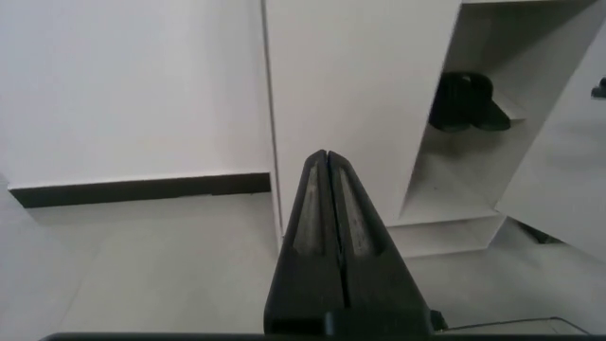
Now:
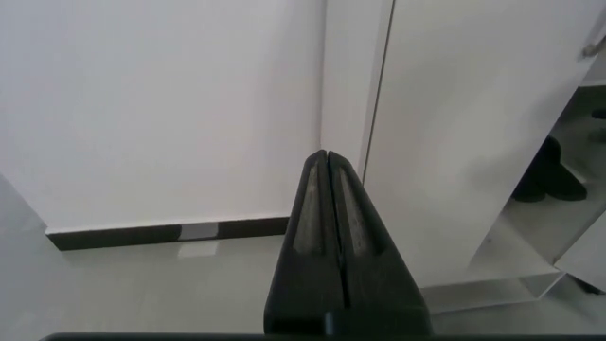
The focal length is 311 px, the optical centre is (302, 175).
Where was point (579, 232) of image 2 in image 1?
[512, 171]
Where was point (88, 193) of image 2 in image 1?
[49, 148]
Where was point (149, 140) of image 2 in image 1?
[100, 93]
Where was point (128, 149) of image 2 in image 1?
[81, 101]
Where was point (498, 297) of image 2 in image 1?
[446, 245]
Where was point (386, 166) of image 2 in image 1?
[293, 86]
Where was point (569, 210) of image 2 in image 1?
[505, 152]
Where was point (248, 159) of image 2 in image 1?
[198, 112]
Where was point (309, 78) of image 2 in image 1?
[246, 27]
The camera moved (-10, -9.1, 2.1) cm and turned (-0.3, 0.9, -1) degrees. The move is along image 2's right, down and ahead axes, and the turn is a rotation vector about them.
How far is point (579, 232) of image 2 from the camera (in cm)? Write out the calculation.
In image 1: (512, 171)
Lens distortion: small
With the camera's turn undone = (512, 171) rotated by (0.3, -0.9, 1) degrees = (505, 173)
Parallax in x = 505 - 579 = -74 px
Pixels from centre = 505 - 302 = 203 px
Depth = (focal length * move right - pixels from centre * move ahead) / parallax = (311 * (-10) - 203 * 2.1) / (-74) = (-3110 - 426.3) / (-74) = -3536.3 / (-74) = 47.8 cm
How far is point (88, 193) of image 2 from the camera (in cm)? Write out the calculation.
In image 1: (49, 148)
Lens distortion: small
With the camera's turn undone = (49, 148) rotated by (0.3, -0.9, 1) degrees = (41, 141)
Parallax in y = 141 - 193 = -52 px
Pixels from centre = 141 - 175 = -34 px
Depth = (focal length * move down - pixels from centre * move ahead) / parallax = (311 * (-9.1) - (-34) * 2.1) / (-52) = (-2830.1 - (-71.4)) / (-52) = -2758.7 / (-52) = 53.1 cm
